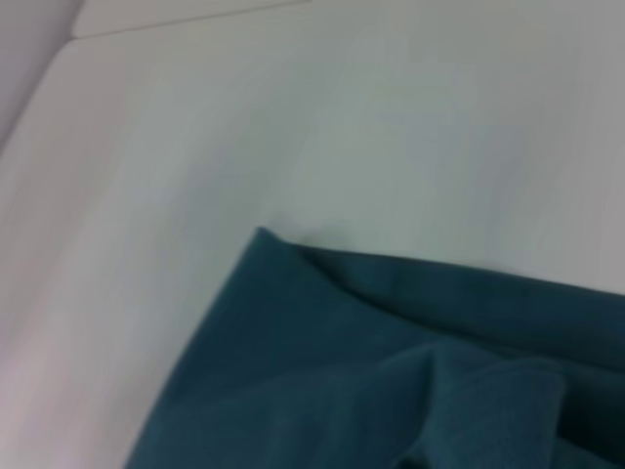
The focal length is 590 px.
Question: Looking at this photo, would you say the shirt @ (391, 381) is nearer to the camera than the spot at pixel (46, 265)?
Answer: Yes.

